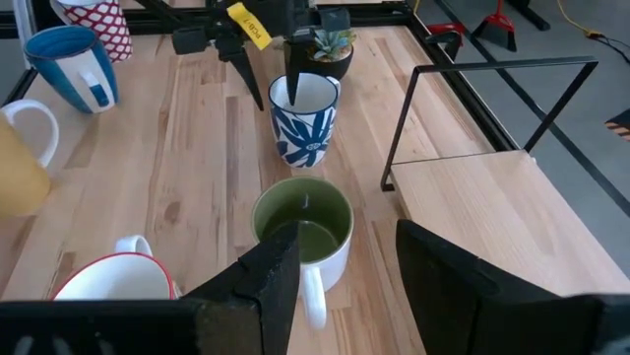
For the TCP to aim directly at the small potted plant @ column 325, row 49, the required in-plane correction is zero inches to the left and three inches up.
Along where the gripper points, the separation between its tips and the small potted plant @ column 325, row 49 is seventeen inches.
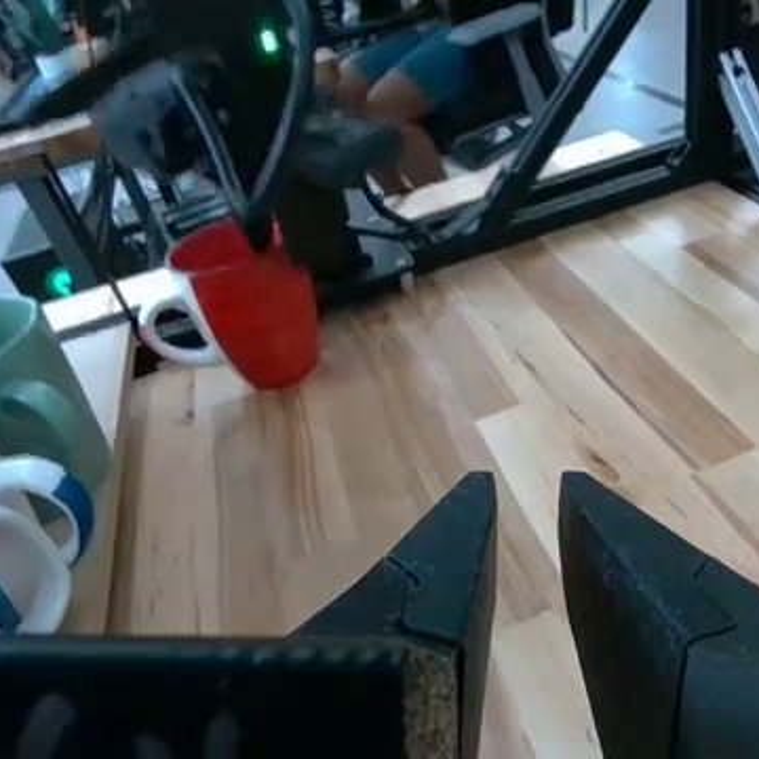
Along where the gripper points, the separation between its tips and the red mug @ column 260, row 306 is fourteen inches.
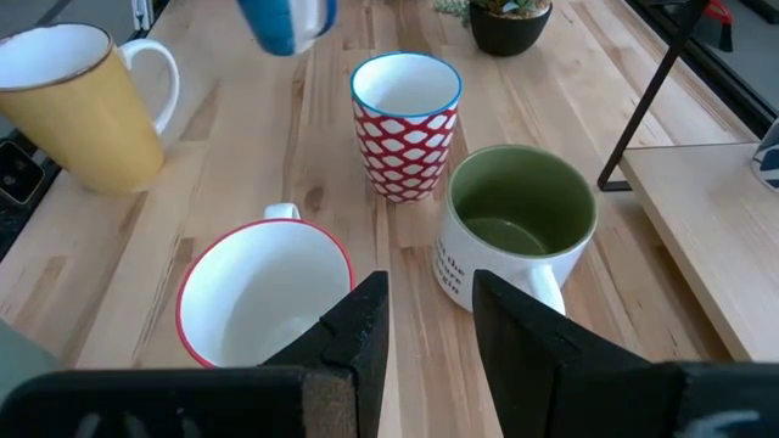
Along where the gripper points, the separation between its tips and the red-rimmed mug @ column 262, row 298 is five inches.
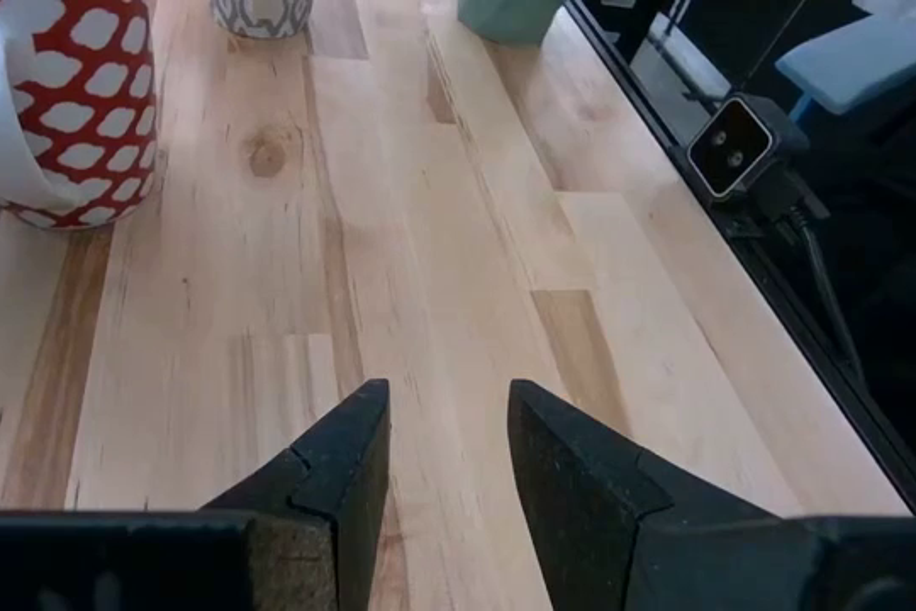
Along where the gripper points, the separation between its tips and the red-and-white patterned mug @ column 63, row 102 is four inches.
